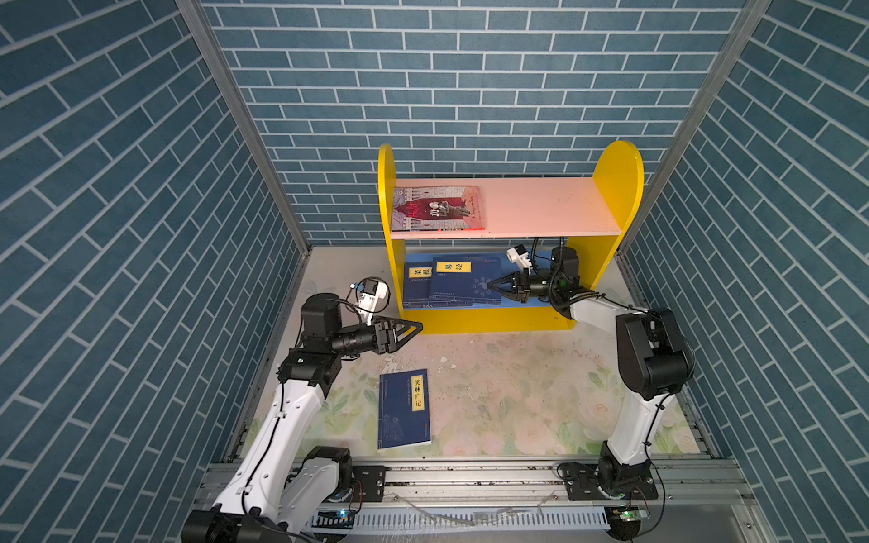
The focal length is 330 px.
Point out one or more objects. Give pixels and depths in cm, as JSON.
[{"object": "Hamlet picture book", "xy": [425, 208], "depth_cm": 73.8}]
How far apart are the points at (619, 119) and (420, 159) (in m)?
0.575
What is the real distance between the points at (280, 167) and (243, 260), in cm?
32.0
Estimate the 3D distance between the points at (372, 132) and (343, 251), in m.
0.477
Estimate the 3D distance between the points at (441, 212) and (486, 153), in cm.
37.4
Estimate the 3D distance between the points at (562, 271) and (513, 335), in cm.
29.8
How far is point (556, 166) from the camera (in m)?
1.033
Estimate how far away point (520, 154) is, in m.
1.001
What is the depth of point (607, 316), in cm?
62.3
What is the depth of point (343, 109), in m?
0.903
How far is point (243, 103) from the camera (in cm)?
88.4
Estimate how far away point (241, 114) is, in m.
0.884
